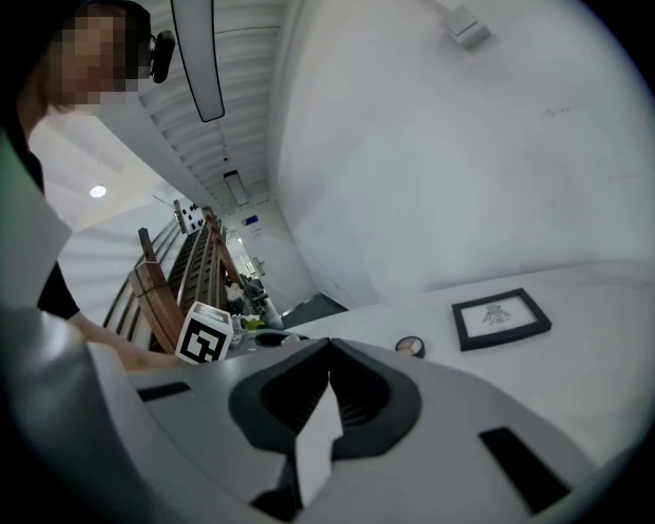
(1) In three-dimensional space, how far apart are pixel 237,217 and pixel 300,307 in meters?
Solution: about 2.03 m
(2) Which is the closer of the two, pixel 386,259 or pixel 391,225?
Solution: pixel 391,225
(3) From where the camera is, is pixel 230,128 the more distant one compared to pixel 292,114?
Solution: yes
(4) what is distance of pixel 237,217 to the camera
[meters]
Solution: about 2.65 m
